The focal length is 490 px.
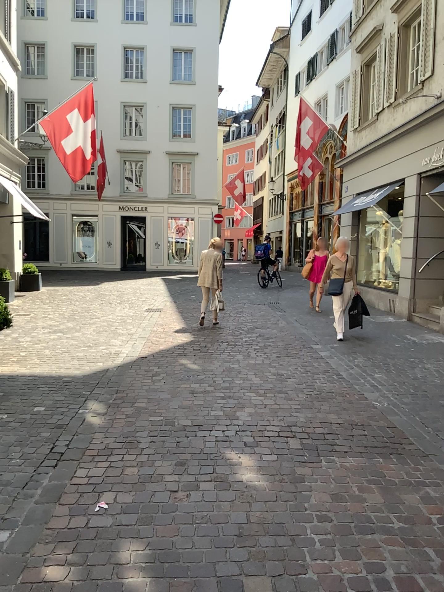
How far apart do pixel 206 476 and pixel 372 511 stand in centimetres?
104

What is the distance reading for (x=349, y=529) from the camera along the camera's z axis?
2666 millimetres

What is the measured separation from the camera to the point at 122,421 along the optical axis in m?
4.18

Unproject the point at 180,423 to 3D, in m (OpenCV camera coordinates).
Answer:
(-0.36, 1.08, 4.12)

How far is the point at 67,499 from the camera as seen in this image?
295cm

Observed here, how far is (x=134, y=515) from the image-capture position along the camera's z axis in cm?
276

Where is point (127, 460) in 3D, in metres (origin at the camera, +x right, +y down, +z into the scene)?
(-0.67, 1.16, 3.45)

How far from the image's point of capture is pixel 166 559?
2391mm

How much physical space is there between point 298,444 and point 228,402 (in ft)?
3.41

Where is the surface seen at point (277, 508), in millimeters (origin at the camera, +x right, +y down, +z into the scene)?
(315, 1240, 2852)

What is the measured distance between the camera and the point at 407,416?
4.43 metres

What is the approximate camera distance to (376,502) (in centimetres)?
296

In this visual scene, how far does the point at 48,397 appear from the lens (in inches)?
186

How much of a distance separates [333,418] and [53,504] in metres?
2.43

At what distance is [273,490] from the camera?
10.0ft
